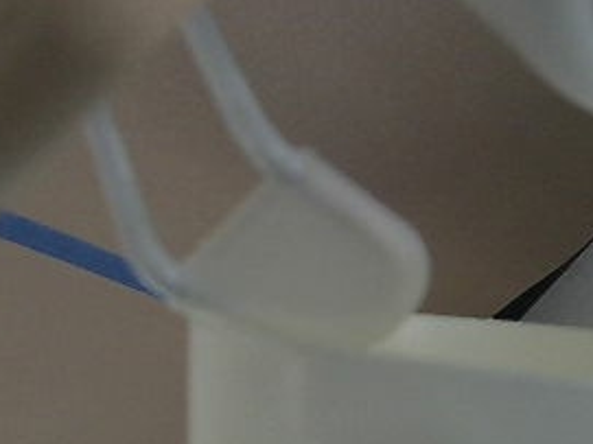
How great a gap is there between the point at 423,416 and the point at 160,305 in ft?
0.81

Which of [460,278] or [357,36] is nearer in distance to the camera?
[357,36]

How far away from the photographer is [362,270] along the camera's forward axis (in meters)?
0.17

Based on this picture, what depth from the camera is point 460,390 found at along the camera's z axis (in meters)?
0.11

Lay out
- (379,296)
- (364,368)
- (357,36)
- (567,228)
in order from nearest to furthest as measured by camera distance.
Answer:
(364,368) < (379,296) < (357,36) < (567,228)

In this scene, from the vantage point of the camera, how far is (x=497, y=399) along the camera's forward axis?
0.360 ft

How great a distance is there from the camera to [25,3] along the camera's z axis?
7.4cm

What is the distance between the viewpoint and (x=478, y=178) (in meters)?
0.35

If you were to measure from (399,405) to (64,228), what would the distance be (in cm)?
21.5

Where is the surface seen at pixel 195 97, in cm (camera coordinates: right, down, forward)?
(-2.8, -3.5, 28.9)

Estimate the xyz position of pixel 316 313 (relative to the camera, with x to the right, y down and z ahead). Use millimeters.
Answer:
(3, 12, 135)

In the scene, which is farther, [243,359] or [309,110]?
[309,110]

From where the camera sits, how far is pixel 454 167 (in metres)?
0.35

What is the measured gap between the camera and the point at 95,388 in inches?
14.63

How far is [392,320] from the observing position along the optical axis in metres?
0.16

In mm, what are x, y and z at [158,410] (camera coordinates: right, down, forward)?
(-53, 72, 394)

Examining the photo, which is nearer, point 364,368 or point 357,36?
point 364,368

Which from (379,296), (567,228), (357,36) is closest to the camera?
(379,296)

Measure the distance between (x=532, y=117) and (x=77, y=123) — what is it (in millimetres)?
276

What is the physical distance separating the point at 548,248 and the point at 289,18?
0.557 ft

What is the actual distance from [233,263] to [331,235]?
0.051 feet

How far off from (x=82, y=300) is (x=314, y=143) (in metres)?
0.09

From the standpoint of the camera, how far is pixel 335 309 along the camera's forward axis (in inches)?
5.43
